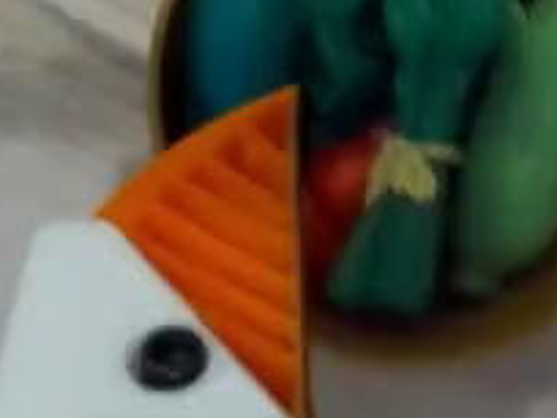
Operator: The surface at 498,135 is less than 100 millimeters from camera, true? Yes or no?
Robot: No.
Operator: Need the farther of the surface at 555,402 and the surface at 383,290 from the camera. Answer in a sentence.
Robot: I think the surface at 555,402.
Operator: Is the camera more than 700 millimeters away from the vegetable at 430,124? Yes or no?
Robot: No.
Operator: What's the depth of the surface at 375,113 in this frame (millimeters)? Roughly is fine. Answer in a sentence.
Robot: It's roughly 307 millimeters from the lens.
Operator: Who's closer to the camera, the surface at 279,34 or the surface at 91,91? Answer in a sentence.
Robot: The nearer one is the surface at 279,34.
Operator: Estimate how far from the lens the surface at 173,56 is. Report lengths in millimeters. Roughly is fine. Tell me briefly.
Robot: Looks like 291 millimeters.
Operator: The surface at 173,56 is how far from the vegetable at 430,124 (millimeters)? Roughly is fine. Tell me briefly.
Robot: Straight line: 80 millimeters.
